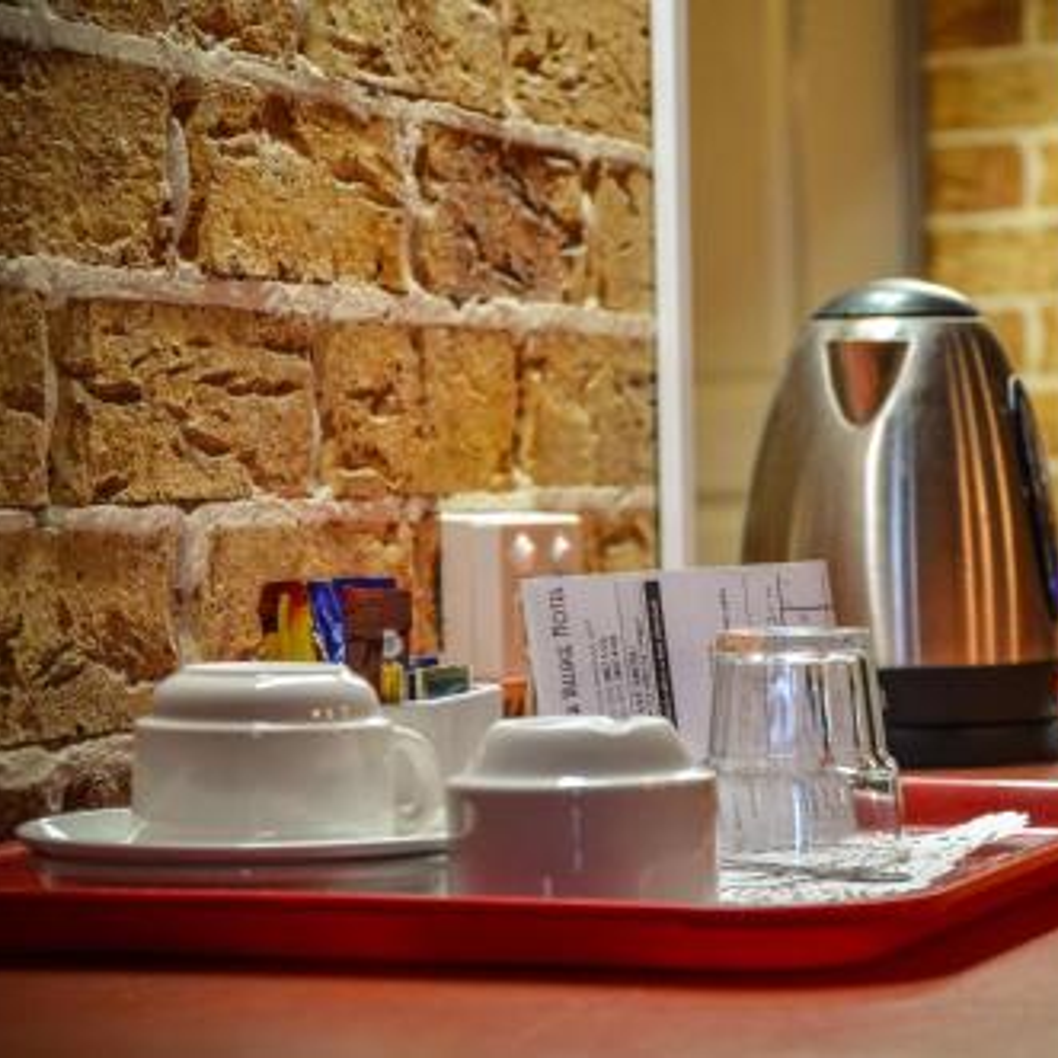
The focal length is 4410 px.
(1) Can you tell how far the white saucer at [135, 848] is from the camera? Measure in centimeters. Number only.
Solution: 154.7
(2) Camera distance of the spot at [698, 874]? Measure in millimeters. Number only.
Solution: 1520
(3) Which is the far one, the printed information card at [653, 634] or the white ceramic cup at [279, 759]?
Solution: printed information card
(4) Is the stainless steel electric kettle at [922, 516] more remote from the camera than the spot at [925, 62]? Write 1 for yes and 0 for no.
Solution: 0
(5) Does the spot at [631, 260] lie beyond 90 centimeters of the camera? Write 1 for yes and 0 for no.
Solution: 1
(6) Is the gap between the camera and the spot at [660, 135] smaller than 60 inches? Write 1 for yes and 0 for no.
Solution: 0
